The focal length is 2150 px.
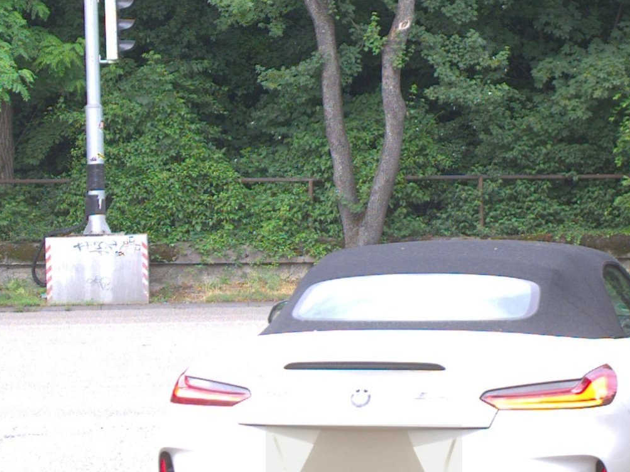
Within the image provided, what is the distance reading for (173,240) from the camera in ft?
103

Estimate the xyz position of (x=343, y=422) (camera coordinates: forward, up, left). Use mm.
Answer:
(7357, -634, -99)

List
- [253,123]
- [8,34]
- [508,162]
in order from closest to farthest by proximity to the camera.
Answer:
1. [8,34]
2. [508,162]
3. [253,123]

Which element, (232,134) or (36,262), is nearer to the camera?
(36,262)

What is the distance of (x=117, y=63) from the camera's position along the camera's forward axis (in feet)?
99.2

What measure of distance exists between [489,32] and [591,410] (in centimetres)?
2537

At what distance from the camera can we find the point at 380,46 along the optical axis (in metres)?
31.7

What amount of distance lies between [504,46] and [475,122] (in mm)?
1277

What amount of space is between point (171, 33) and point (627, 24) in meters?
7.22

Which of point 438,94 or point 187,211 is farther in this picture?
point 438,94

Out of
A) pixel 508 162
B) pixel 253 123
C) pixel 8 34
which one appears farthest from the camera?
pixel 253 123

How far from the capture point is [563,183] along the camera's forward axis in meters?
32.2

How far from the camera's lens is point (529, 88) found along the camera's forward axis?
35299mm

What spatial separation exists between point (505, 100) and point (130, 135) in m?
5.49

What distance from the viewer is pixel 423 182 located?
32.0 meters

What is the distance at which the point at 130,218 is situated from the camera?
1241 inches

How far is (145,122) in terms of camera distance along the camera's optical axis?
31772 millimetres

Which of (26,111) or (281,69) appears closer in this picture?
(26,111)

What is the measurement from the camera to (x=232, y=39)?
112ft

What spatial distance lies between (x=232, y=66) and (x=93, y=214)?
4190 mm

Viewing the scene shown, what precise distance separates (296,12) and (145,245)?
435 centimetres

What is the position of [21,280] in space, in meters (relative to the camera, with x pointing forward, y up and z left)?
(31.14, -0.65, 4.27)

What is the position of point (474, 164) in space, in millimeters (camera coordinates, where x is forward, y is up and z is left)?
(32738, 1086, -2419)
